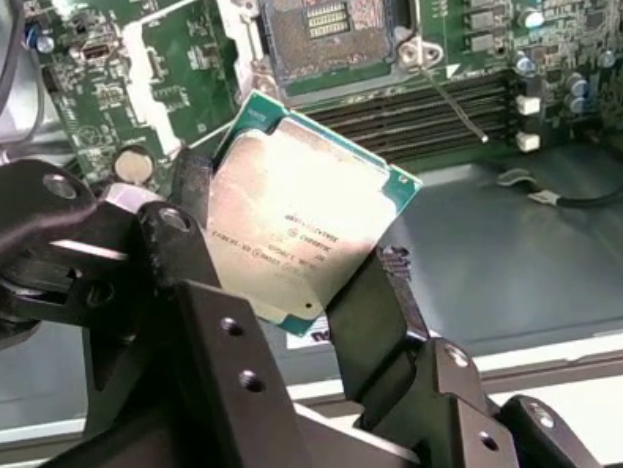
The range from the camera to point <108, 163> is 33.2 cm.
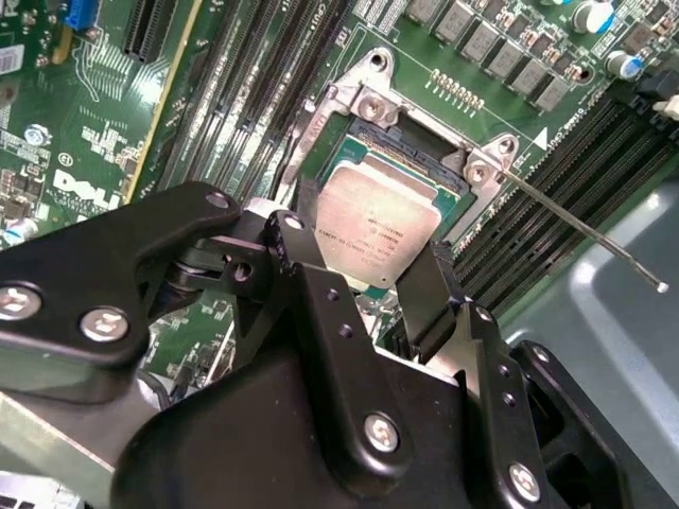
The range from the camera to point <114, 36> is 13.3 cm.
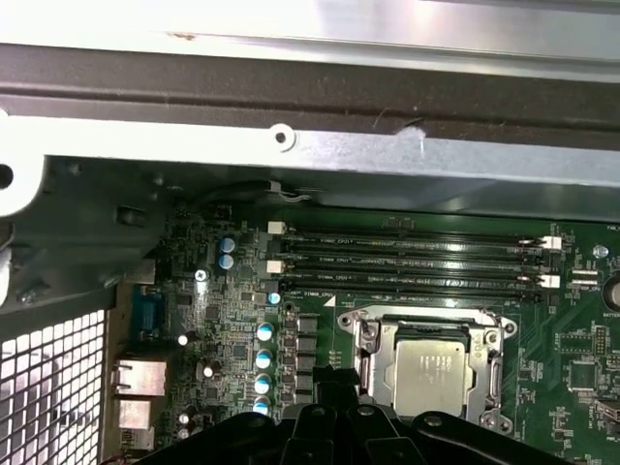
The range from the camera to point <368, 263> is 21.5 cm.
